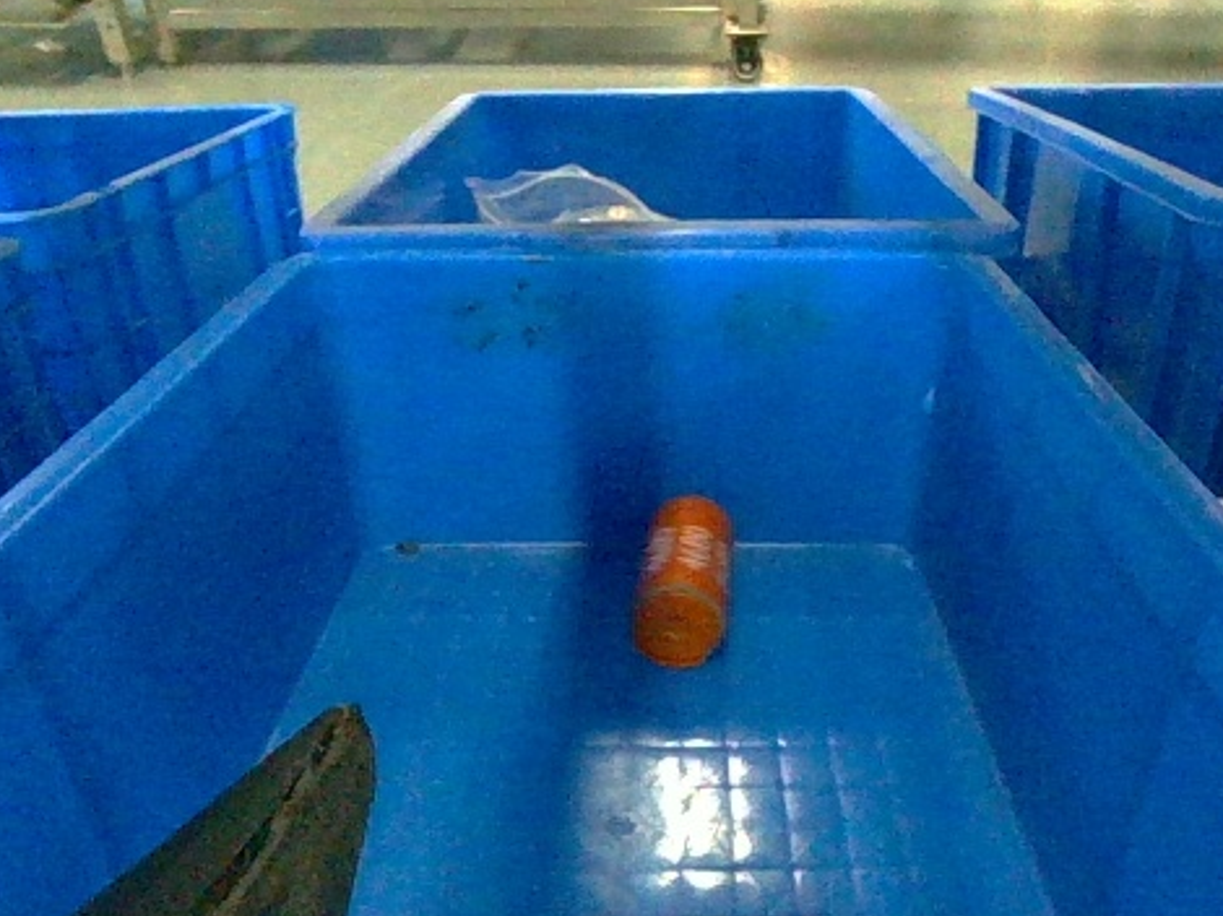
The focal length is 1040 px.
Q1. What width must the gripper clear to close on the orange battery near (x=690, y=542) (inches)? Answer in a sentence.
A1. Edge to edge, the orange battery near (x=690, y=542) spans 1.6 inches.

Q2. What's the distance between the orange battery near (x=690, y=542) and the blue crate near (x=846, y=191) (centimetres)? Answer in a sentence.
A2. The blue crate near (x=846, y=191) lies at a distance from the orange battery near (x=690, y=542) of about 49.4 centimetres.

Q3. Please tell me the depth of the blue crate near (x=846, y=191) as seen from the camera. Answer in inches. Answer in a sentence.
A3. From the viewpoint of this photo, the blue crate near (x=846, y=191) is 33.9 inches away.

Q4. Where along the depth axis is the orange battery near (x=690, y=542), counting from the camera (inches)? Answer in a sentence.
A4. Looking through the camera, the orange battery near (x=690, y=542) is about 19.6 inches away.

